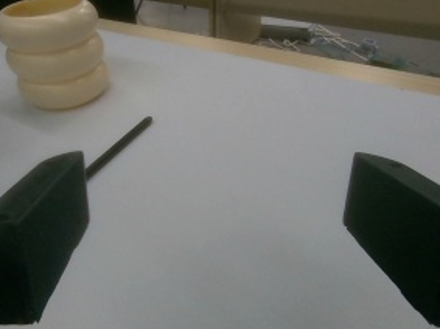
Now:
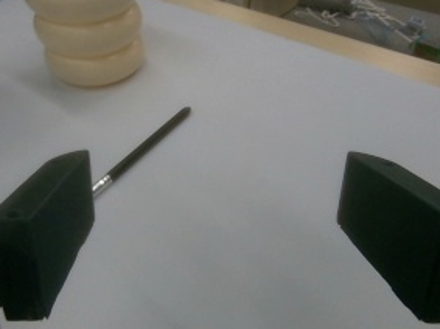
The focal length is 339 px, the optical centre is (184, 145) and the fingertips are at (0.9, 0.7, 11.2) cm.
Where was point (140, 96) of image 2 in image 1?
[108, 113]
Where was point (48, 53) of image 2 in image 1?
[21, 82]
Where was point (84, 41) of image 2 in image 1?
[52, 67]
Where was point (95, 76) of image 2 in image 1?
[65, 99]
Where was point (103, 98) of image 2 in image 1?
[73, 118]
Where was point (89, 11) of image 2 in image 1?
[54, 40]
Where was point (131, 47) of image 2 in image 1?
[96, 71]
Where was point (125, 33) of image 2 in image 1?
[89, 59]
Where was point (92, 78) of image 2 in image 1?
[62, 101]
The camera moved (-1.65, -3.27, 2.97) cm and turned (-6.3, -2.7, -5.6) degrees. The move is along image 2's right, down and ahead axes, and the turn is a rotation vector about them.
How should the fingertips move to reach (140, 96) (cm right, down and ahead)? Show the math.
Same point in image 1: (108, 113)
Lens distortion: small
Corrected for the turn = (108, 113) rotated by (6.3, 2.7, 5.6) degrees = (129, 69)
Disparity in y = 69 − 96 = -27 px
Pixels from centre = 69 − 145 = -76 px
Depth = (focal length × move down − pixels from centre × move ahead) ÷ disparity = (339 × (-3.27) − (-76) × 2.97) ÷ (-27) = (-1108.53 − (-225.72)) ÷ (-27) = -882.81 ÷ (-27) = 32.7 cm
Right of the camera = (x − centre x) × depth ÷ focal length = (140 − 184) × 32.7 ÷ 339 = -4.2 cm
Down from the camera = (y − centre y) × depth ÷ focal length = (96 − 145) × 32.7 ÷ 339 = -4.7 cm
From the fingertips = (right, down, depth) − fingertips = (-4.2, -4.7, 32.7) − (0.9, 0.7, 11.2) = (-5.1, -5.4, 21.5) cm
Between the fingers? no
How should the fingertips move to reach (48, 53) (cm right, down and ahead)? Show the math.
Same point in image 1: (21, 82)
Lens distortion: small
Corrected for the turn = (21, 82) rotated by (6.3, 2.7, 5.6) degrees = (45, 29)
Disparity in y = 29 − 53 = -24 px
Pixels from centre = 29 − 145 = -116 px
Depth = (focal length × move down − pixels from centre × move ahead) ÷ disparity = (339 × (-3.27) − (-116) × 2.97) ÷ (-24) = (-1108.53 − (-344.52)) ÷ (-24) = -764.01 ÷ (-24) = 31.8 cm
Right of the camera = (x − centre x) × depth ÷ focal length = (48 − 184) × 31.8 ÷ 339 = -12.8 cm
Down from the camera = (y − centre y) × depth ÷ focal length = (53 − 145) × 31.8 ÷ 339 = -8.6 cm
From the fingertips = (right, down, depth) − fingertips = (-12.8, -8.6, 31.8) − (0.9, 0.7, 11.2) = (-13.7, -9.3, 20.6) cm
Between the fingers? no
